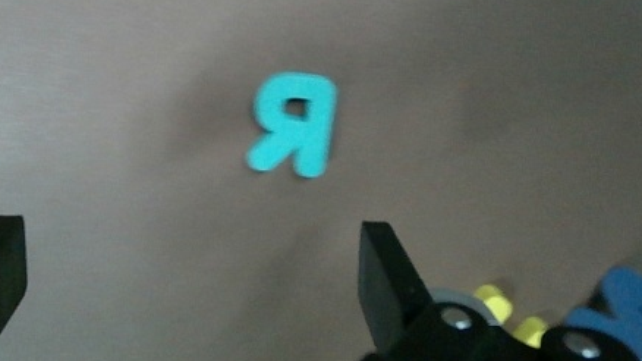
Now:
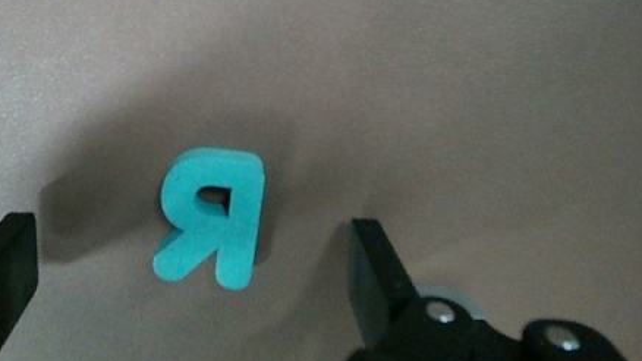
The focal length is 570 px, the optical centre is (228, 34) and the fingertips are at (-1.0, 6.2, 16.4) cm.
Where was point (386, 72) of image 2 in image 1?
[426, 14]
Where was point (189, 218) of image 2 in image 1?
[276, 122]
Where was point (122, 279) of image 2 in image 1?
[222, 170]
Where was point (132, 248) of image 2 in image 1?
[231, 145]
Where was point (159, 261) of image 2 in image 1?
[250, 156]
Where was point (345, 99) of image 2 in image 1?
[395, 35]
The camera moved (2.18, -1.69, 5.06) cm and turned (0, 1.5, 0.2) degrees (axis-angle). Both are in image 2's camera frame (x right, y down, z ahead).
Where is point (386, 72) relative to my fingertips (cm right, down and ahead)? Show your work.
In image 1: (426, 14)
Lens distortion: small
Corrected for the turn = (426, 14) rotated by (0, -1.5, -0.2) degrees = (409, 14)
Parallax in y = 14 − 72 = -58 px
Pixels from centre = 14 − 34 = -20 px
Depth = (focal length × move down − pixels from centre × move ahead) / parallax = (570 × (-1.69) − (-20) × 5.06) / (-58) = (-963.3 − (-101.2)) / (-58) = -862.1 / (-58) = 14.9 cm
Right of the camera = (x − centre x) × depth / focal length = (386 − 228) × 14.9 / 570 = 4.1 cm
Down from the camera = (y − centre y) × depth / focal length = (72 − 34) × 14.9 / 570 = 1.0 cm
From the fingertips = (right, down, depth) − fingertips = (4.1, 1.0, 14.9) − (-1.0, 6.2, 16.4) = (5.1, -5.2, -1.5) cm
Between the fingers? no
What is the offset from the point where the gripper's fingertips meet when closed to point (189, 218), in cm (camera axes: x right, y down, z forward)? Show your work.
In image 1: (276, 122)
Lens distortion: small
Corrected for the turn = (276, 122) rotated by (0, -1.5, -0.2) degrees = (261, 122)
Parallax in y = 122 − 218 = -96 px
Pixels from centre = 122 − 34 = 88 px
Depth = (focal length × move down − pixels from centre × move ahead) / parallax = (570 × (-1.69) − 88 × 5.06) / (-96) = (-963.3 − 445.28) / (-96) = -1408.58 / (-96) = 14.7 cm
Right of the camera = (x − centre x) × depth / focal length = (189 − 228) × 14.7 / 570 = -1.0 cm
Down from the camera = (y − centre y) × depth / focal length = (218 − 34) × 14.7 / 570 = 4.7 cm
From the fingertips = (right, down, depth) − fingertips = (-1.0, 4.7, 14.7) − (-1.0, 6.2, 16.4) = (0.0, -1.5, -1.7) cm
Between the fingers? maybe
